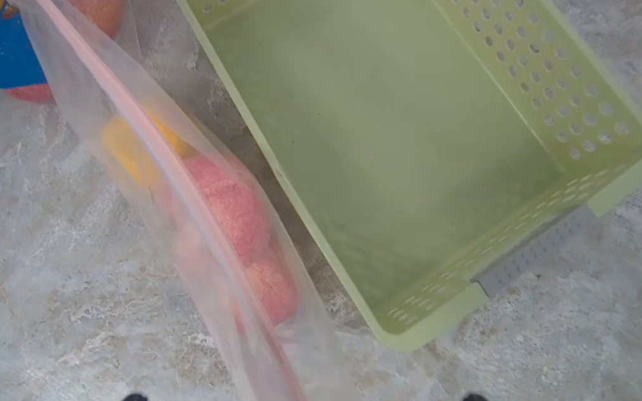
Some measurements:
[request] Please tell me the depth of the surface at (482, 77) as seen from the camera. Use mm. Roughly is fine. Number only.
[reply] 366
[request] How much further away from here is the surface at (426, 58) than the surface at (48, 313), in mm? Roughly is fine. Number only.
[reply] 49
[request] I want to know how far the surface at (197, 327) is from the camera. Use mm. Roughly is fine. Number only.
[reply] 323
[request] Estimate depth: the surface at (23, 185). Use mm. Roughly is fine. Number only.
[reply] 337
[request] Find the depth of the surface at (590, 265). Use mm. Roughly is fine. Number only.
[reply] 339
